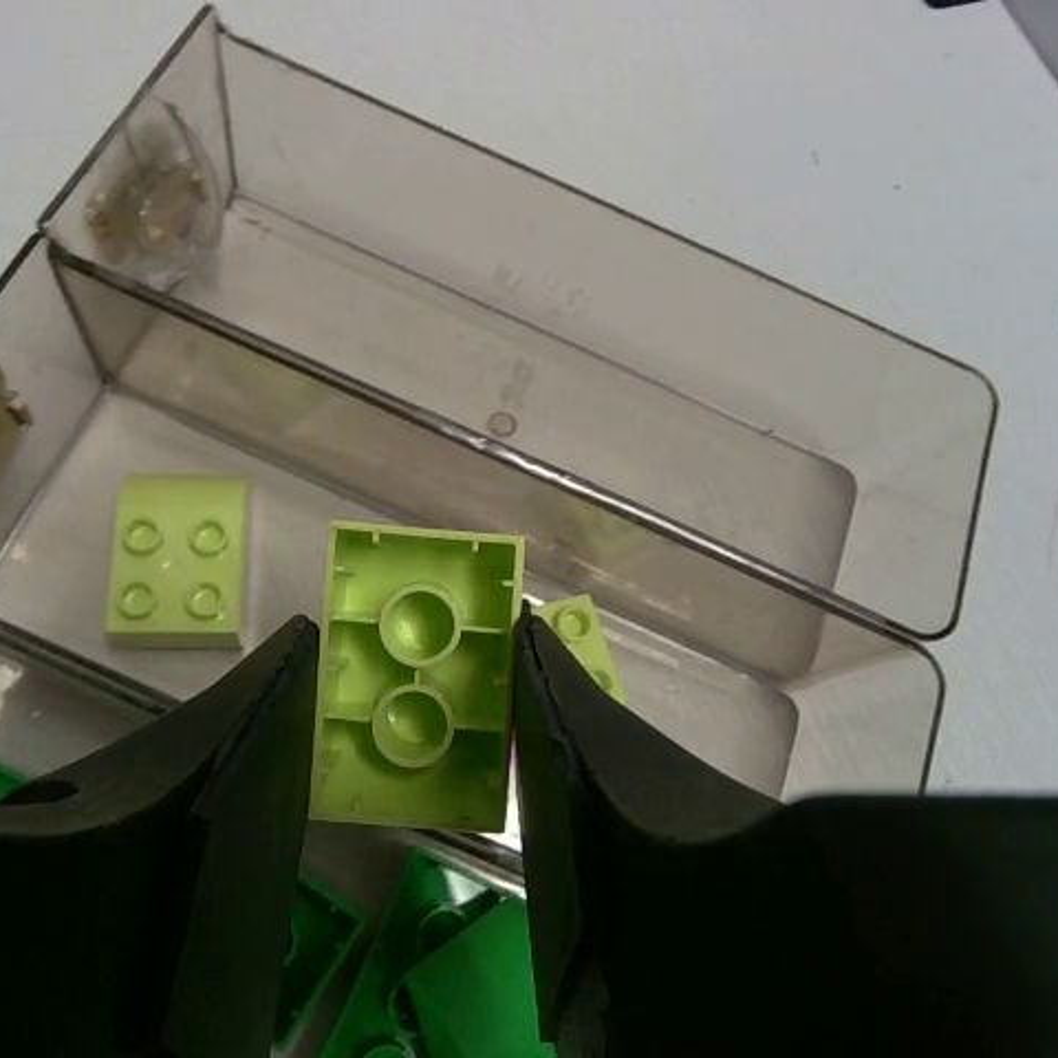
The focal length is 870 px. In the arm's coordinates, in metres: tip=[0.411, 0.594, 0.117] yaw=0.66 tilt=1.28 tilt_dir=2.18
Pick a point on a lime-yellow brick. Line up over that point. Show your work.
Lime-yellow brick: pixel (417, 702)
Going straight down, the gripper lands at: (416, 637)
Gap right in the image ≈ 0.000 m
Gap up in the image ≈ -0.013 m
Image right, in the arm's axes = (cos(yaw), sin(yaw)) = (cos(0.66), sin(0.66)) = (0.790, 0.613)
Image up, in the arm's axes = (-sin(yaw), cos(yaw)) = (-0.613, 0.790)
Move = gap right * image right + gap up * image up = 0.000 * (0.790, 0.613) + (-0.013) * (-0.613, 0.790) = (0.008, -0.010) m
Goal = tip + move = (0.411, 0.594) + (0.008, -0.010) = (0.419, 0.584) m
Distance to move = sqrt(0.008^2 + (-0.010)^2) = 0.013 m
Lined up before the move (within 0.02 m)? 0.013 < 0.02, so yes
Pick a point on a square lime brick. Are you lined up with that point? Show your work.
Square lime brick: pixel (179, 558)
Going straight down, the gripper lands at: (416, 637)
Gap right in the image ≈ -0.051 m
Gap up in the image ≈ 0.035 m
Image right, in the arm's axes = (cos(yaw), sin(yaw)) = (cos(0.66), sin(0.66)) = (0.790, 0.613)
Image up, in the arm's axes = (-sin(yaw), cos(yaw)) = (-0.613, 0.790)
Move = gap right * image right + gap up * image up = -0.051 * (0.790, 0.613) + 0.035 * (-0.613, 0.790) = (-0.062, -0.004) m
Goal = tip + move = (0.411, 0.594) + (-0.062, -0.004) = (0.349, 0.590) m
Distance to move = sqrt((-0.062)^2 + (-0.004)^2) = 0.062 m
Lined up (within 0.02 m)? 0.062 >= 0.02, so no
